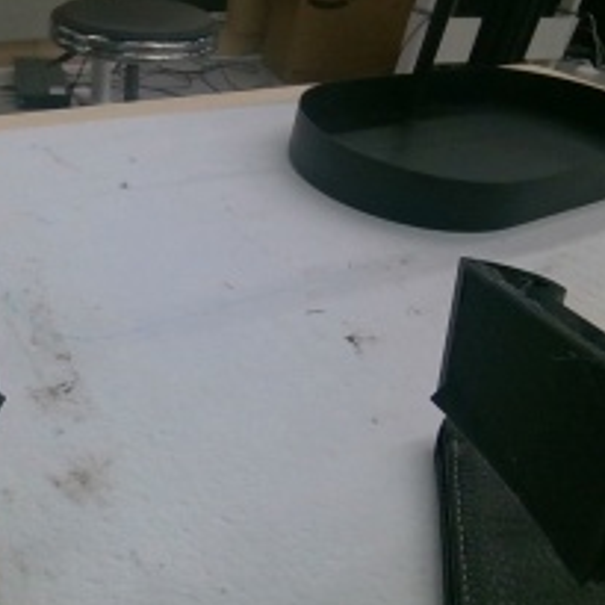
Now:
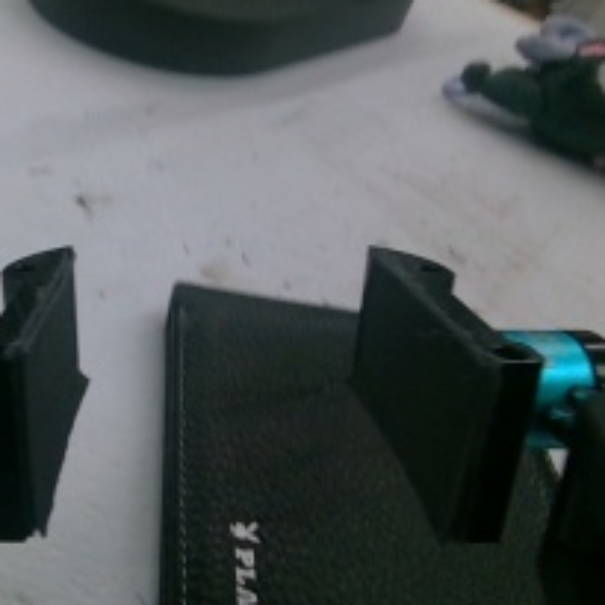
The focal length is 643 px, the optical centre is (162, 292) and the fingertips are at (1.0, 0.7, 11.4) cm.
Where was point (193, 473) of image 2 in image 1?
[474, 584]
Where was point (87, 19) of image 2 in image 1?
[342, 181]
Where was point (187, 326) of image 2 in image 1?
[458, 453]
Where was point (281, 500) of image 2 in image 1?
out of view
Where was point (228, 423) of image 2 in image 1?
[505, 545]
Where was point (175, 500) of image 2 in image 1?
out of view
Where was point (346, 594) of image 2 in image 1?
out of view
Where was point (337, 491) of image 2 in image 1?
out of view
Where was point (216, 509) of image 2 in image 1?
out of view
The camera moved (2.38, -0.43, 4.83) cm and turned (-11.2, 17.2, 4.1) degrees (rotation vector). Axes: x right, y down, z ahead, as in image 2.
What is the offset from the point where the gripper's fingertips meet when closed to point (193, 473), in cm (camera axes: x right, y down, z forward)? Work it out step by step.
In image 1: (474, 584)
Lens distortion: small
Corrected for the turn = (474, 584) rotated by (11.2, -17.2, -4.1) degrees = (261, 411)
Shift in x = 261 − 193 = 68 px
Pixels from centre = 261 − 162 = 99 px
Depth = (focal length × move right − pixels from centre × move ahead) / shift = (643 × 2.38 − 99 × 4.83) / 68 = (1530.34 − 478.17) / 68 = 1052.17 / 68 = 15.5 cm
Right of the camera = (x − centre x) × depth / focal length = (193 − 162) × 15.5 / 643 = 0.7 cm
Down from the camera = (y − centre y) × depth / focal length = (473 − 292) × 15.5 / 643 = 4.4 cm
From the fingertips = (right, down, depth) − fingertips = (0.7, 4.4, 15.5) − (1.0, 0.7, 11.4) = (-0.3, 3.7, 4.1) cm
Between the fingers? no
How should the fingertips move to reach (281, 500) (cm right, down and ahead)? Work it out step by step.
In image 1: out of view, so can't triangulate
Depth by eye ≈ 14.5 cm
Right of the camera = (x − centre x) × depth / focal length = (281 − 162) × 14.5 / 643 = 2.7 cm
Down from the camera = (y − centre y) × depth / focal length = (500 − 292) × 14.5 / 643 = 4.7 cm
From the fingertips = (right, down, depth) − fingertips = (2.7, 4.7, 14.5) − (1.0, 0.7, 11.4) = (1.7, 4.0, 3.1) cm
Between the fingers? no
